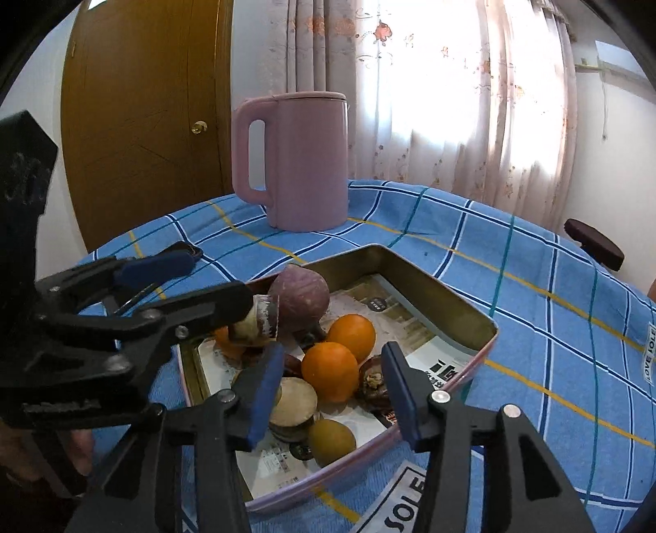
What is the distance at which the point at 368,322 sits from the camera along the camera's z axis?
7.10 inches

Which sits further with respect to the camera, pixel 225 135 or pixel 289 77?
pixel 225 135

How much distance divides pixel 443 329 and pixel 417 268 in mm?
59

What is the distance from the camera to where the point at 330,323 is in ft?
0.714

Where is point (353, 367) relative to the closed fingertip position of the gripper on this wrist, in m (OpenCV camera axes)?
(0.012, 0.013, 0.013)

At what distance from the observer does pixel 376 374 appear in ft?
0.482

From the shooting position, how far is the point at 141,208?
0.775 m

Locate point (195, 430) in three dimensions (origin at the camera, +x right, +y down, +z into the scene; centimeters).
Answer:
(-4.3, 4.7, 6.1)

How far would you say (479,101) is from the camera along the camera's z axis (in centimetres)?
85.2

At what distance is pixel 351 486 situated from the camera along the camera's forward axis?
0.358ft

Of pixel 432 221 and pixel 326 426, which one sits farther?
pixel 432 221

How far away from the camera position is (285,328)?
180 millimetres

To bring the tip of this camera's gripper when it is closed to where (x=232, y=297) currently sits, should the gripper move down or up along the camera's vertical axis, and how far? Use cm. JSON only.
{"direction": "up", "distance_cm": 3.0}

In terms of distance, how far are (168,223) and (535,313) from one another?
1.789ft

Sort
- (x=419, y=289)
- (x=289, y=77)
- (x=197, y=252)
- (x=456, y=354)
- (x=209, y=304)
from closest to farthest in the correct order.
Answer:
1. (x=209, y=304)
2. (x=456, y=354)
3. (x=419, y=289)
4. (x=197, y=252)
5. (x=289, y=77)

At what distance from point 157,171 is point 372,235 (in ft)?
2.991

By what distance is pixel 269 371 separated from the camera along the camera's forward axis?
3.76 inches

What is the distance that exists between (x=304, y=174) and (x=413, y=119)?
3.003 ft

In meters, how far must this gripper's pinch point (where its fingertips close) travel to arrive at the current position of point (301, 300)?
0.053

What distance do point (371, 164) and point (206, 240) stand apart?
0.826m

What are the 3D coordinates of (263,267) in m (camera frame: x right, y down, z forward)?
(-0.078, -0.017, 0.285)

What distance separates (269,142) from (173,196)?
30.29 inches

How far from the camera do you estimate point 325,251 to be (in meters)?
0.319

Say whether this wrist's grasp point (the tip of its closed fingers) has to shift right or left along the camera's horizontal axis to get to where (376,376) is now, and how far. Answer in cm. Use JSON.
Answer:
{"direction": "right", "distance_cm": 2.7}

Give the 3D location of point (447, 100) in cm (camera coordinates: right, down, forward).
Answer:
(55.8, -86.6, 86.9)

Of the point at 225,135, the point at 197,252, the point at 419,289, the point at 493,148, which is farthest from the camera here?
the point at 493,148

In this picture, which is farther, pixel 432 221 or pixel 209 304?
pixel 432 221
